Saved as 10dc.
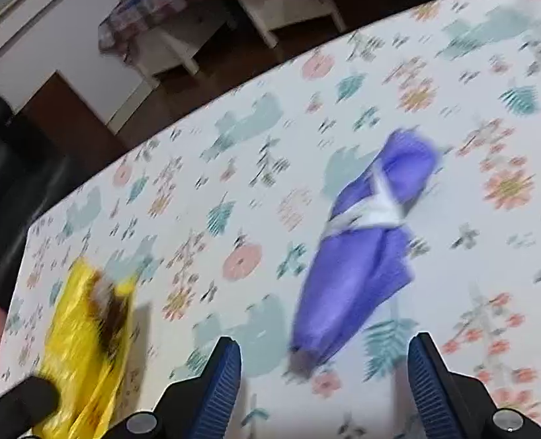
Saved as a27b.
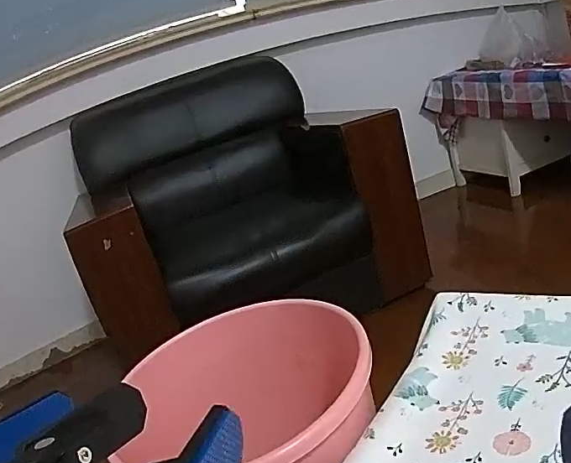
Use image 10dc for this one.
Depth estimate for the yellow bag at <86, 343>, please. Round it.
roughly 16 cm

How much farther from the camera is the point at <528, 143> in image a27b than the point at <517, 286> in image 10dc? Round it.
187 cm

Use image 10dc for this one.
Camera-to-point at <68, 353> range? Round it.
roughly 15 cm

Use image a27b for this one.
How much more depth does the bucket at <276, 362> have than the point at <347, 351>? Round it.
roughly 8 cm

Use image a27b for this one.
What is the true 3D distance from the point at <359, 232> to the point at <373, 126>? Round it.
roughly 28 cm

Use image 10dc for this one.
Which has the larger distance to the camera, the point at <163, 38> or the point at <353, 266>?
the point at <163, 38>

